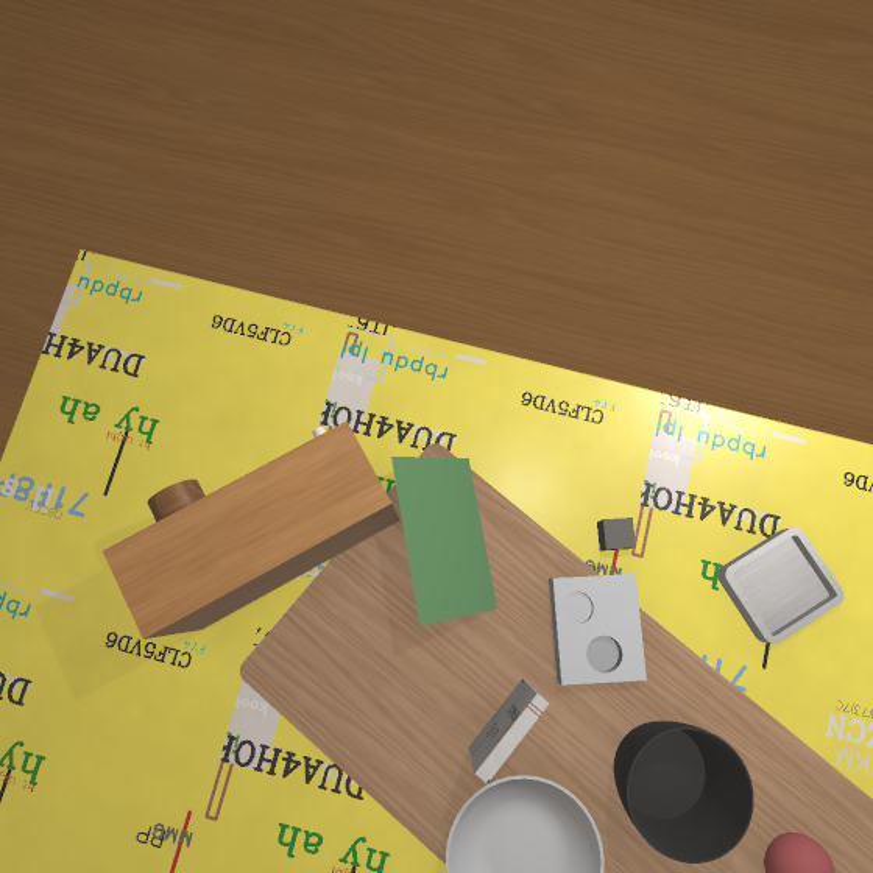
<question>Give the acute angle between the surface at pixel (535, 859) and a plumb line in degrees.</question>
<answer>about 90°</answer>
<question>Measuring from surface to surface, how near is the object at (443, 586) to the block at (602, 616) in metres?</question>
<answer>about 0.052 meters</answer>
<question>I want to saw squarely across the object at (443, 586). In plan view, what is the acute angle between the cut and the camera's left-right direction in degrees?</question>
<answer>about 11°</answer>
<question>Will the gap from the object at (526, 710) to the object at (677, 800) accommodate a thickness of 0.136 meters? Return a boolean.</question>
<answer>false</answer>
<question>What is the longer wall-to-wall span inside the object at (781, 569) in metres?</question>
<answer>about 0.076 meters</answer>
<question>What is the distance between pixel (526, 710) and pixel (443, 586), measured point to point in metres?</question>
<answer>about 0.130 meters</answer>
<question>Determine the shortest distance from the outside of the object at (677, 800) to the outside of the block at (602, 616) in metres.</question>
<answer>about 0.036 meters</answer>
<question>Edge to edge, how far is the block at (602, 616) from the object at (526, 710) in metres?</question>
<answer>about 0.024 meters</answer>
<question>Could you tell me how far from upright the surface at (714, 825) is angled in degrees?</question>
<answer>about 6°</answer>
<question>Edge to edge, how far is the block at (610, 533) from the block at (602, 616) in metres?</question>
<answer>about 0.024 meters</answer>
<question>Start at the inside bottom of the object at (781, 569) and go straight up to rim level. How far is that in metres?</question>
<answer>about 0.014 meters</answer>
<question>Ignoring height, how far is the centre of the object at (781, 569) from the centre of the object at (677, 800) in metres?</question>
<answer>about 0.210 meters</answer>
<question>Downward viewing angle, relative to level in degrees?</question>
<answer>about 78°</answer>
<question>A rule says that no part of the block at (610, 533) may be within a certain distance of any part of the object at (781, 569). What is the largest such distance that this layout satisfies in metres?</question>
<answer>about 0.090 meters</answer>
